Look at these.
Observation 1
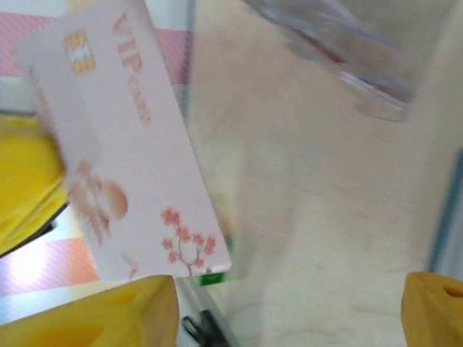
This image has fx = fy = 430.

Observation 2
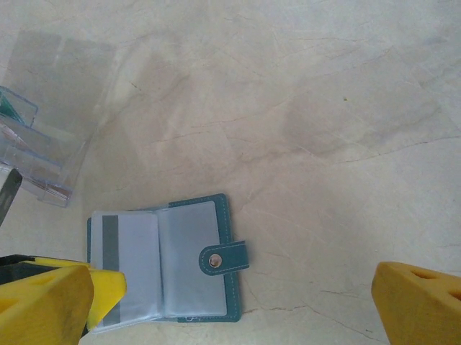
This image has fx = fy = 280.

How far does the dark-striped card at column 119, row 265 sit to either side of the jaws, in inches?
3.9 inches to the left

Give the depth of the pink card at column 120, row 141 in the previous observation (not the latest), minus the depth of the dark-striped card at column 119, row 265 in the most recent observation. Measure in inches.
-4.9 inches

